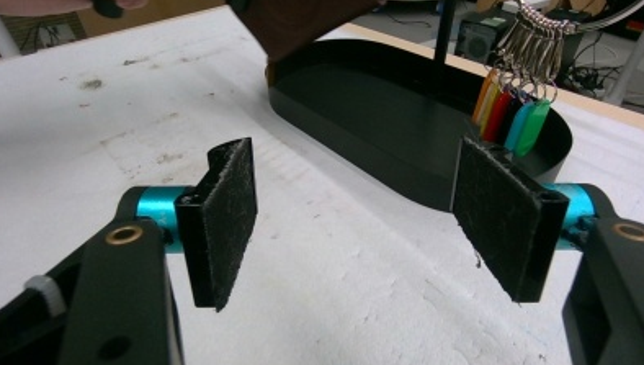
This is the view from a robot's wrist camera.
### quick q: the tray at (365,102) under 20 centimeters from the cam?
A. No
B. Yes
A

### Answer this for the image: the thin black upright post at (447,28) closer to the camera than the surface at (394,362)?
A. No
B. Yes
A

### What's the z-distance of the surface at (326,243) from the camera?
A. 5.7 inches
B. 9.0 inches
B

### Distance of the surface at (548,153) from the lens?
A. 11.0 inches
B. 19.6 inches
A

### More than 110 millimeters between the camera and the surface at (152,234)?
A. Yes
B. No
B

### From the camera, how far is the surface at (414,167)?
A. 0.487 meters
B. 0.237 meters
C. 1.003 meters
B

